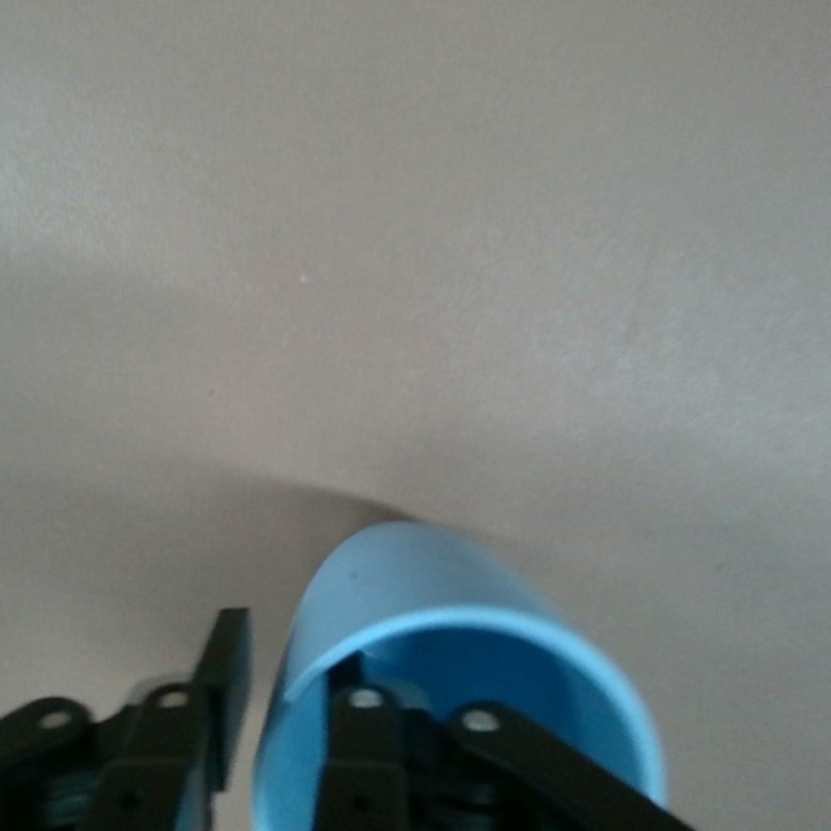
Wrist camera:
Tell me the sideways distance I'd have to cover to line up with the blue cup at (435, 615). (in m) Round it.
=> right: 0.03
